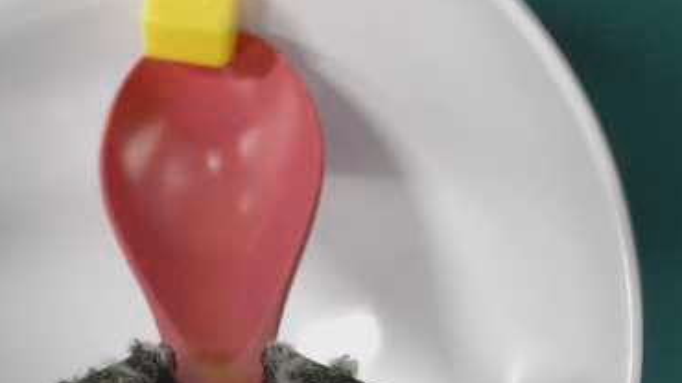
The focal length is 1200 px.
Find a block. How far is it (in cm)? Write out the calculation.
Position in the image: (192, 13)
Edge pixels: (145, 14), (236, 26)
Apparent size = sqrt((236 - 145)^2 + (26 - 14)^2) = 92 px
Real size: about 1.5 cm
Depth = focal length * real size / apparent size = 1200 * 1.5 / 92 = 19.6 cm
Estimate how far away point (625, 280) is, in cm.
17.3
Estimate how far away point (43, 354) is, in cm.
24.1
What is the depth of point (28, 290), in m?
0.240
